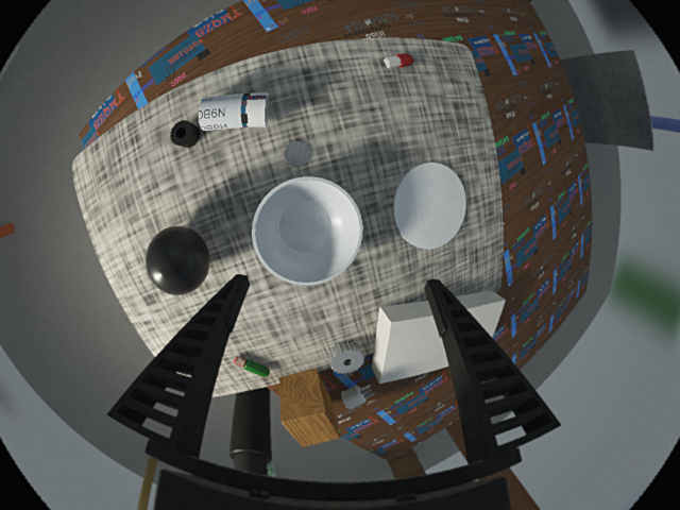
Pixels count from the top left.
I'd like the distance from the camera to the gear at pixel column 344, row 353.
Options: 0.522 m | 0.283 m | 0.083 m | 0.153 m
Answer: 0.283 m
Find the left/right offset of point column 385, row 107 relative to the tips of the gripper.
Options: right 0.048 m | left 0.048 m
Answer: right 0.048 m
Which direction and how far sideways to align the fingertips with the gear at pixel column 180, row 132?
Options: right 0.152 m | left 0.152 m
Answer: left 0.152 m
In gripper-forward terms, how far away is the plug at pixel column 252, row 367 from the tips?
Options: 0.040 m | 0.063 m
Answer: 0.040 m
